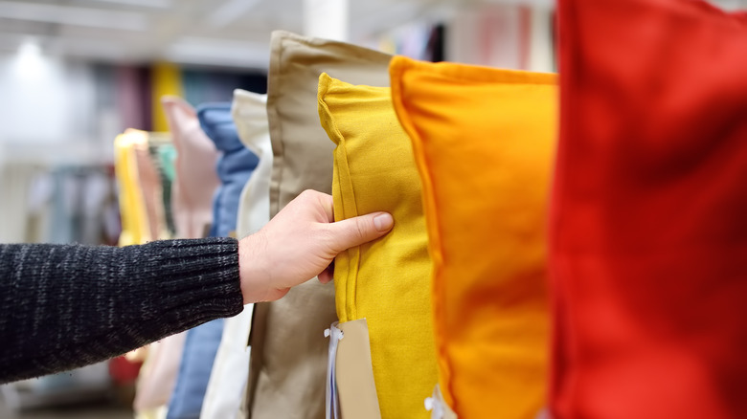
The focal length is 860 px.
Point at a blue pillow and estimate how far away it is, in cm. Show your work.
Position in the image: (226, 165)
Endpoints: (221, 102), (232, 231)
Size in the image = √((232 - 221)² + (231 - 102)²) = 129 px
True size ≈ 19.0 cm
Depth = focal length × true size / size in the image = 860 × 19.0 / 129 = 126.7 cm
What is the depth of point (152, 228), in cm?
179.9
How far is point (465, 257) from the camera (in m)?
0.744
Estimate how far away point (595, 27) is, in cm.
64.6
